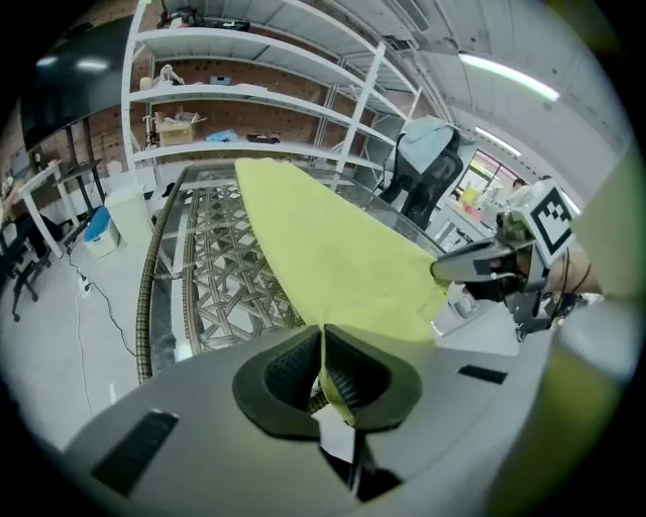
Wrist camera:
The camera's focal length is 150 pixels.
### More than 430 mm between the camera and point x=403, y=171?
yes

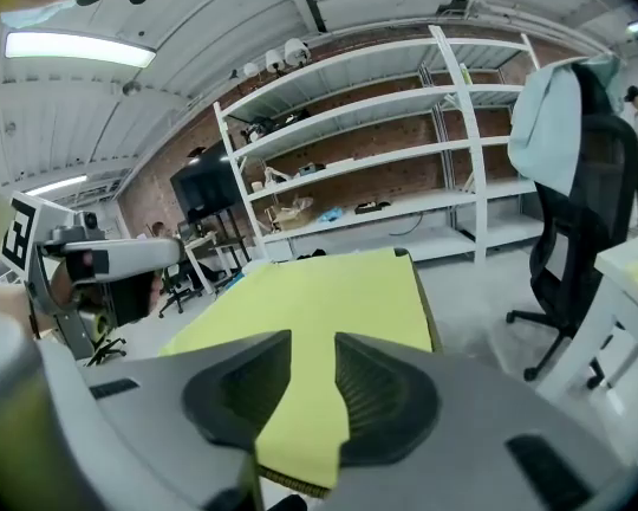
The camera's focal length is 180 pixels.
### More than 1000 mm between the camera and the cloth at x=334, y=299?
no

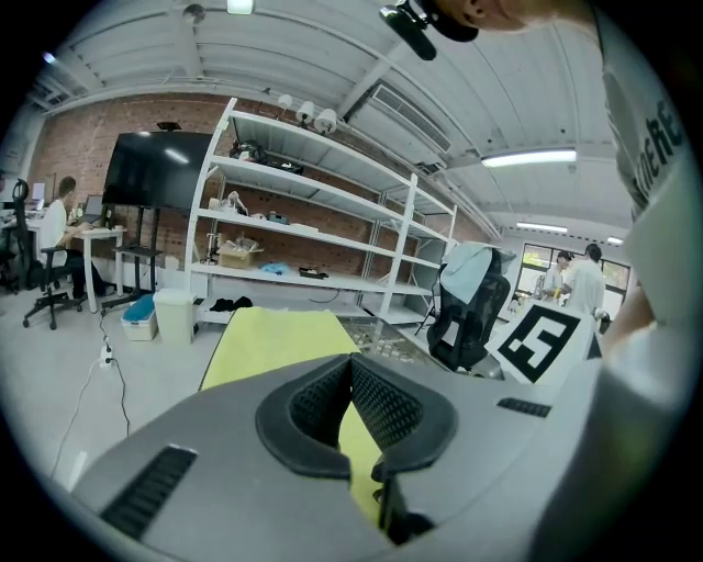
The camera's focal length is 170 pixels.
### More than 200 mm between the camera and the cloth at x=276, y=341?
yes

